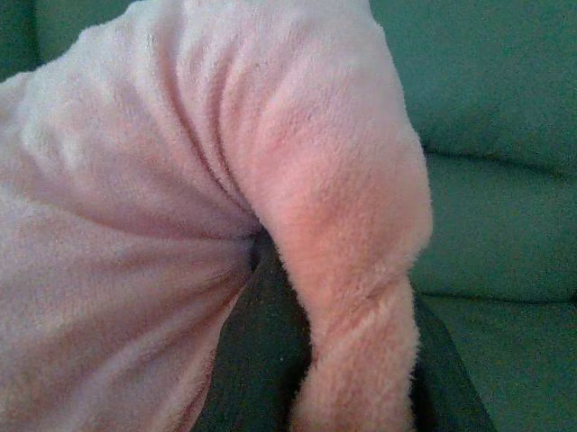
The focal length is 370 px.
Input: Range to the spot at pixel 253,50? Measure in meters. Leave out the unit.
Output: 0.081
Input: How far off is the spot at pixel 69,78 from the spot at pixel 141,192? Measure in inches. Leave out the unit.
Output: 1.8
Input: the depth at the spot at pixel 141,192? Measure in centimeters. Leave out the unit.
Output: 9.0
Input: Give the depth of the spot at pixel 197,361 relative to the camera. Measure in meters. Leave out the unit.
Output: 0.084
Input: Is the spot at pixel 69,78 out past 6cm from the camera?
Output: yes
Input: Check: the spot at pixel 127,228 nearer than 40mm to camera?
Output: no
